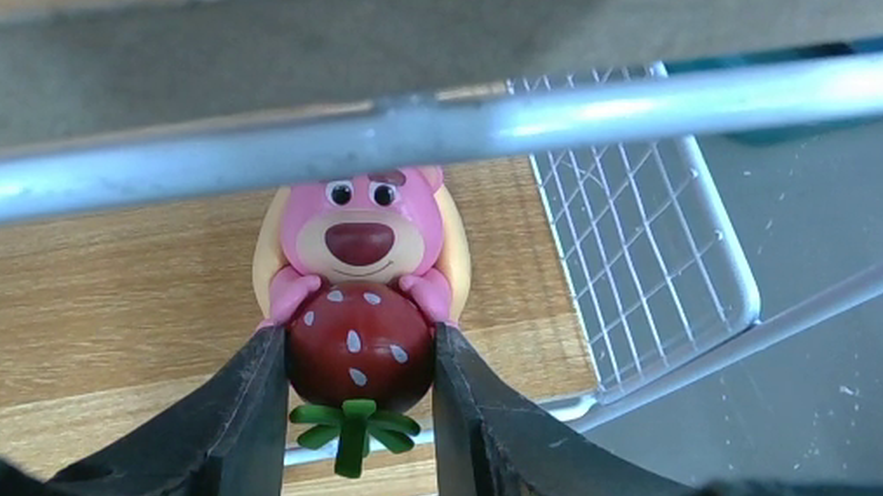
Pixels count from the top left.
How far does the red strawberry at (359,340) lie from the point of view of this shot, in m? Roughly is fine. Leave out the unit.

0.14

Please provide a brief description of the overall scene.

A pink bear figure with a large red strawberry in front of it rests on a wood-grain surface, with black gripper fingers on either side of the strawberry. Metal bars cross the view, and a pale wire mesh panel and a grey floor are visible to the right.

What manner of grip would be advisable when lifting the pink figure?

A gentle, steady grip.

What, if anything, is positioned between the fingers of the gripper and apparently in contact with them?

The red strawberry part of the figure.

